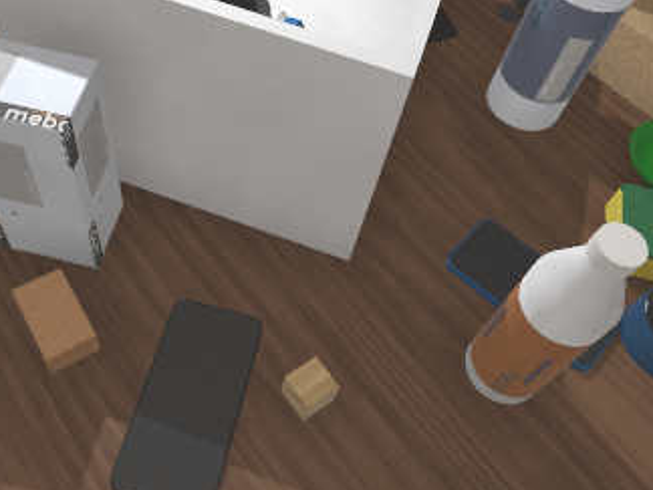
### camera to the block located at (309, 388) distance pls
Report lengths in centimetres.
It's roughly 50.8 centimeters from the lens.

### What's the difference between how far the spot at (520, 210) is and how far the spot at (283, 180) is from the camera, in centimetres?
12.1 centimeters farther.

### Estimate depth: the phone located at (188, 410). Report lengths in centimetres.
Approximately 50.7 centimeters.

